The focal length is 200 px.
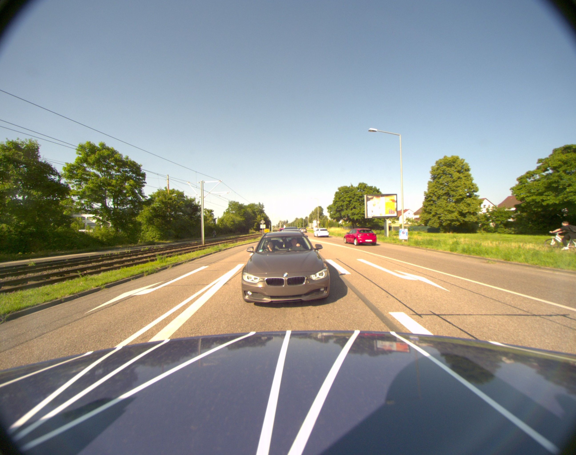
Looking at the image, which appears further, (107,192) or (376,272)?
(107,192)

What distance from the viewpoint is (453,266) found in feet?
27.6

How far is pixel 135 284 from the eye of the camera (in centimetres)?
693

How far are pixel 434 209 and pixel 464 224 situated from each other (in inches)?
302

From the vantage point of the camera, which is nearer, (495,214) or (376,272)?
(376,272)

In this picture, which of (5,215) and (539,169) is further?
(539,169)

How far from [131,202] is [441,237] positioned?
37875 mm

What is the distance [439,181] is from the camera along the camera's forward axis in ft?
131

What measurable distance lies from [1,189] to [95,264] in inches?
387

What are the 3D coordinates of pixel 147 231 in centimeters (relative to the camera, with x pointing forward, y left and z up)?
(3305, 2314, -23)

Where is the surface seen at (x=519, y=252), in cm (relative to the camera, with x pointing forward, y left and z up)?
(994, -1132, -112)

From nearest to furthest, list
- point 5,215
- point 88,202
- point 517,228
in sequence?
point 5,215, point 88,202, point 517,228

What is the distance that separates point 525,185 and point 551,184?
2895 mm

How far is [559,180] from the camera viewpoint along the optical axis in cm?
2167

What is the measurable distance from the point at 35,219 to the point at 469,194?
193ft

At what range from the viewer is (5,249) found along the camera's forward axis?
14707 millimetres

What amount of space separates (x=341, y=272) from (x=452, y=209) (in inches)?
1592

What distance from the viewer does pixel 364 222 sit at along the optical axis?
67.8 metres

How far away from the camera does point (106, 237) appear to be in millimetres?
22778

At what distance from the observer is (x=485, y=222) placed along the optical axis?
38765 mm

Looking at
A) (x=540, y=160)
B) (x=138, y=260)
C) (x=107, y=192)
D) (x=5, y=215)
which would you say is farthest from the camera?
(x=540, y=160)

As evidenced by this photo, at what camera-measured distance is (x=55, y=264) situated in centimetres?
1219

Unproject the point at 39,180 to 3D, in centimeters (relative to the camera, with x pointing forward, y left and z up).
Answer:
(1567, 1937, 381)
